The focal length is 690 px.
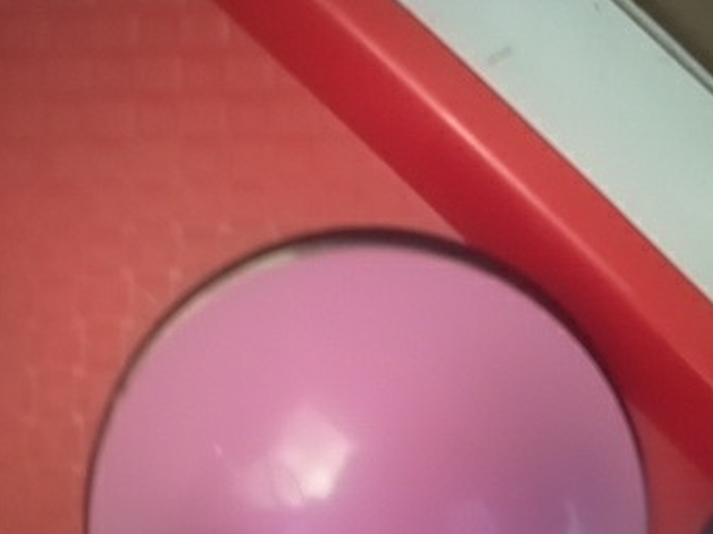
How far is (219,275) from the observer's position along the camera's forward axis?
12.1 cm

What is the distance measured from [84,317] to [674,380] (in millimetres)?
98

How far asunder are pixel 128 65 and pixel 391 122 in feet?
0.161

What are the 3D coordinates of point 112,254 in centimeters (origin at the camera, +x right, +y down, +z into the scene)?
(-4.2, -0.2, 12.4)

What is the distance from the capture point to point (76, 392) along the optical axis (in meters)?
0.119

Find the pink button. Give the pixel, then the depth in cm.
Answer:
(365, 522), 8.0 cm

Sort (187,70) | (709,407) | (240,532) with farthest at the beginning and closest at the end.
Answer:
1. (187,70)
2. (709,407)
3. (240,532)

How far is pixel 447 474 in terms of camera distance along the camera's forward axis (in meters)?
0.080

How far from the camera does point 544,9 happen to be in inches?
5.28

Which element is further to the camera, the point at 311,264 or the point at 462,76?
the point at 462,76

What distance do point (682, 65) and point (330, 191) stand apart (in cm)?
7.3

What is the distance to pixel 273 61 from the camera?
0.428 ft

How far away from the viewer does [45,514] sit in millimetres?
115

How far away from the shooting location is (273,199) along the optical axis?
0.411ft

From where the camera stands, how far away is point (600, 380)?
0.083m

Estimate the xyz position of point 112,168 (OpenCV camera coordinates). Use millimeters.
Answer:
(-42, -17, 127)

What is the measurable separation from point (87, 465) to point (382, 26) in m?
0.086

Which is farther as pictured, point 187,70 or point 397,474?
point 187,70
